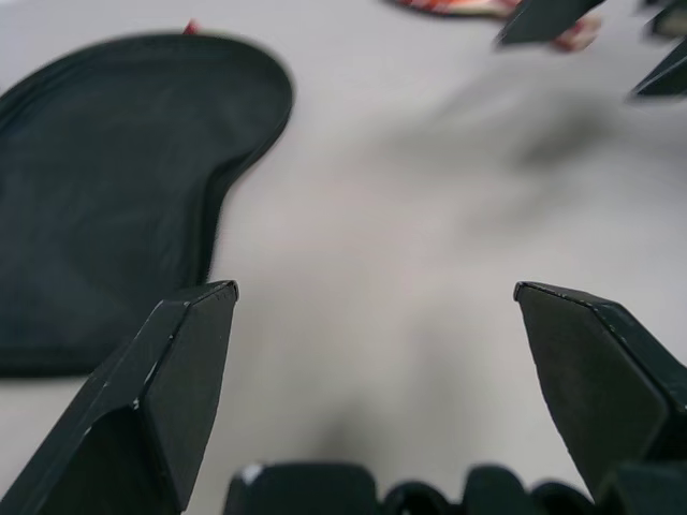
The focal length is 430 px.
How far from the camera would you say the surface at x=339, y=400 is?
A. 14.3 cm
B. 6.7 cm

A

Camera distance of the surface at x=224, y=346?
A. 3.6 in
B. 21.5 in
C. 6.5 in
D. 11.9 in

A

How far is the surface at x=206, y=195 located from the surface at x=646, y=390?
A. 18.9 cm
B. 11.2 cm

A

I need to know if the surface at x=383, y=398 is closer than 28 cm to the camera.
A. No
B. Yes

B

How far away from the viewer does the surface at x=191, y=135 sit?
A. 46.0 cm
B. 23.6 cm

B

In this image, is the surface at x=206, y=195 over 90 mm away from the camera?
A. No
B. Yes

B

